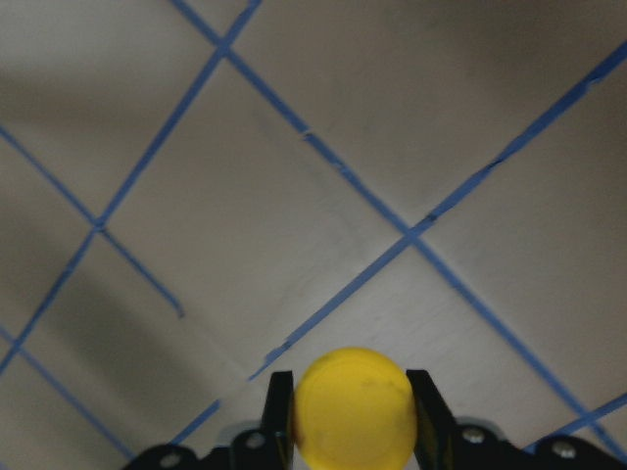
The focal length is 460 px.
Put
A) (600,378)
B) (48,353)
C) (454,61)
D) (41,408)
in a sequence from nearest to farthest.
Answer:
(454,61)
(600,378)
(48,353)
(41,408)

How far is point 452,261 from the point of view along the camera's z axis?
41.0cm

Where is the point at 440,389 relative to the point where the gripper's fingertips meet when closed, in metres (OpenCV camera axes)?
(0.114, 0.096, 0.298)

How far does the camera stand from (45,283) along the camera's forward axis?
55.0cm

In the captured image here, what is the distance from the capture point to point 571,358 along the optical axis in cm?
41.2

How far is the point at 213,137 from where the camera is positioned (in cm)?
42.7

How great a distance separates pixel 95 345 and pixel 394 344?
1.212ft

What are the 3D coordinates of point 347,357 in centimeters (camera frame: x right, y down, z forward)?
(1.0, 3.9, 14.7)

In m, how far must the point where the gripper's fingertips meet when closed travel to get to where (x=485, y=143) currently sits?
0.28

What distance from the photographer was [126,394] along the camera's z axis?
0.58 meters

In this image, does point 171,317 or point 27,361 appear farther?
point 27,361

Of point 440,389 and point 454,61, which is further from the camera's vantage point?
point 440,389

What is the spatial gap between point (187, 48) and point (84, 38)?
4.20 inches

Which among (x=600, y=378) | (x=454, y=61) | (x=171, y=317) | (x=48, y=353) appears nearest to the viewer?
(x=454, y=61)

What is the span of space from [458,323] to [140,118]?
362mm

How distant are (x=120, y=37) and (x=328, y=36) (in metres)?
0.19

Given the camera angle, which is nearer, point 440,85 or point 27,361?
point 440,85

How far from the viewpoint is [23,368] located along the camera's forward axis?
0.62 m

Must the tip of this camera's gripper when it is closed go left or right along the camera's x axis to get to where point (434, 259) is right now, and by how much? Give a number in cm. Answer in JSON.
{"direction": "right", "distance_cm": 9.6}

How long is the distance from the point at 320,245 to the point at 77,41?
299 mm

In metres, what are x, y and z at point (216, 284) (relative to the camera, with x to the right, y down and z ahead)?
(-0.105, 0.051, 0.485)

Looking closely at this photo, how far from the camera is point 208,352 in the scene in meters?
0.52

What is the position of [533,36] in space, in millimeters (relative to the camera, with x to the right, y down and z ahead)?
(161, -147, 334)

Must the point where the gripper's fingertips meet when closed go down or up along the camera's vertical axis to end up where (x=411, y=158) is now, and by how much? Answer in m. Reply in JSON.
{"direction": "up", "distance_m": 0.125}

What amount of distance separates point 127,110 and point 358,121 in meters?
0.22

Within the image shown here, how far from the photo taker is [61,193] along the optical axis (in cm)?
49.6

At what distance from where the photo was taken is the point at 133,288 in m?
0.52
